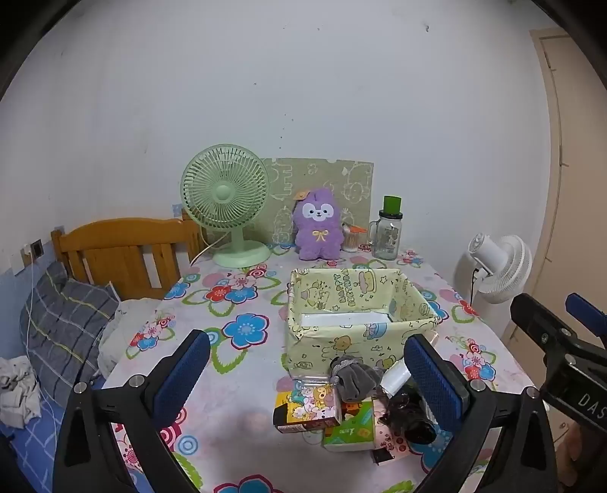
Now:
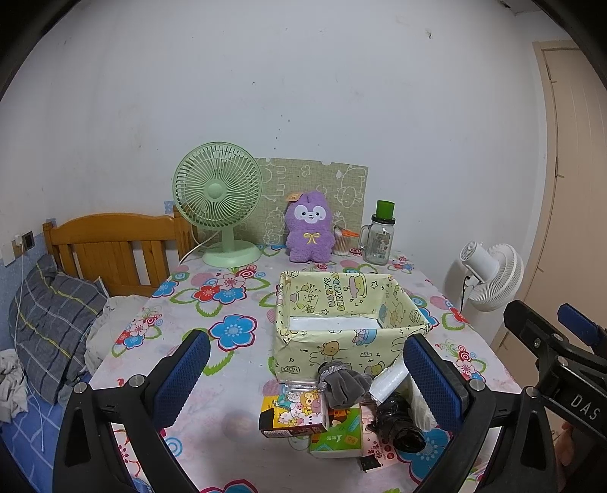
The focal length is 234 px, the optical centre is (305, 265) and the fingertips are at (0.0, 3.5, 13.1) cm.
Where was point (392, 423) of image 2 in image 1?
[404, 415]
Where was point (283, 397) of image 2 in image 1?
[297, 392]
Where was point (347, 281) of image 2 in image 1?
[357, 277]
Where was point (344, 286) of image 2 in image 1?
[354, 282]
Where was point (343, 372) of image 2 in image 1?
[355, 366]
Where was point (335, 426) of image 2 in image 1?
[348, 419]
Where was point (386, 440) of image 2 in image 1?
[398, 432]
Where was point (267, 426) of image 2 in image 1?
[281, 421]
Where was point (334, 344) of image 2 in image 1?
[345, 339]
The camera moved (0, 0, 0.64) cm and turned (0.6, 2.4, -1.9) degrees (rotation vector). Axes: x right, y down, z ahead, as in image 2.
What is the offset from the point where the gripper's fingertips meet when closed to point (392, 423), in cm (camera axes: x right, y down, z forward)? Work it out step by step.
Same point in image 1: (404, 415)
Lens distortion: too large to triangulate
Depth by eye ≈ 19.6 cm
Right of the camera ≈ 9.3 cm
Down from the camera ≈ 16.9 cm
From the fingertips = (right, down, depth) − fingertips = (9.3, 16.9, 19.6) − (0.0, 3.5, 13.1) = (9.3, 13.4, 6.5) cm
Between the fingers? no
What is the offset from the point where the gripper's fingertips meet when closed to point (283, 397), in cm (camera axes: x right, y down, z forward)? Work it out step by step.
Same point in image 1: (297, 392)
Lens distortion: too large to triangulate
Depth by eye ≈ 23.4 cm
Right of the camera ≈ -2.5 cm
Down from the camera ≈ 14.9 cm
From the fingertips = (right, down, depth) − fingertips = (-2.5, 14.9, 23.4) − (0.0, 3.5, 13.1) = (-2.5, 11.4, 10.3) cm
Between the fingers? no
